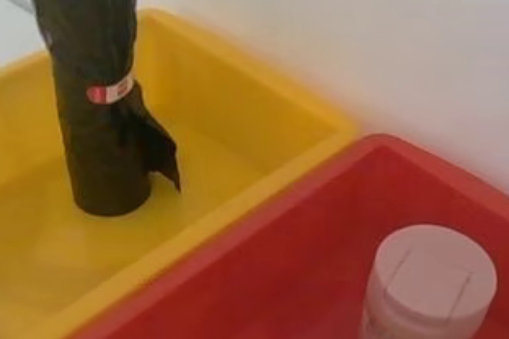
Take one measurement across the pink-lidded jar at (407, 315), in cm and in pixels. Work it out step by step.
Physical size ≈ 4.6 cm
Endpoints: (364, 304), (474, 334)
Apparent size = √((474 - 364)² + (334 - 304)²) = 114 px
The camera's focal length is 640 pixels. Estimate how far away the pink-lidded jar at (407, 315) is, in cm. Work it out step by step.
Depth = focal length · physical size / apparent size = 640 · 4.6 / 114 = 25.8 cm
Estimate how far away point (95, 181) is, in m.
0.360
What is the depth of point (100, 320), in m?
0.250
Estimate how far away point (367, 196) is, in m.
0.349
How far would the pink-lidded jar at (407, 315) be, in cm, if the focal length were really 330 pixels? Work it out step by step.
Depth = focal length · physical size / apparent size = 330 · 4.6 / 114 = 13.3 cm
